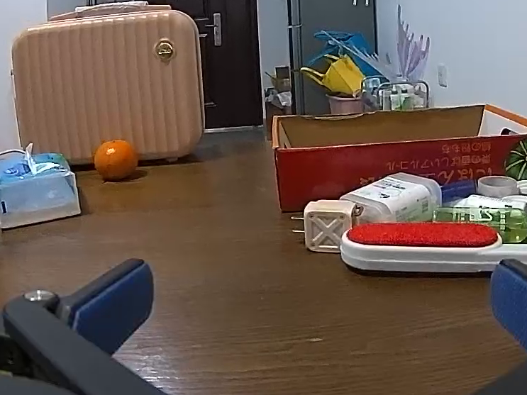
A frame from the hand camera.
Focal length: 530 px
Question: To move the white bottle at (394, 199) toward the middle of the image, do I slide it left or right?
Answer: left

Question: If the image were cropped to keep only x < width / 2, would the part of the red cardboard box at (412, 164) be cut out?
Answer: yes

